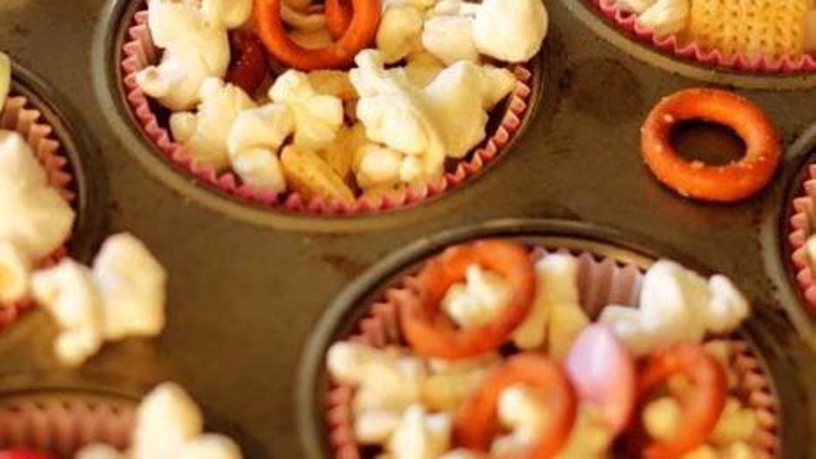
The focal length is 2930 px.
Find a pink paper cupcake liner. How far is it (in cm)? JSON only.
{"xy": [594, 299], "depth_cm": 31.3}
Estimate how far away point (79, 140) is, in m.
0.319
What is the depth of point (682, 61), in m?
0.331
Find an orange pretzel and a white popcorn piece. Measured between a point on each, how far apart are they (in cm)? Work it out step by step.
Orange pretzel: at (698, 170), depth ~ 31.5 cm
White popcorn piece: at (677, 308), depth ~ 29.9 cm
Offset across the image ~ 1.4 cm
Depth offset = 31.5 - 29.9 = 1.6 cm
Straight-line distance = sqrt(offset across the image**2 + depth offset**2) = sqrt(1.4**2 + 1.6**2) = 2.1 cm
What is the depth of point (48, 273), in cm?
29.7
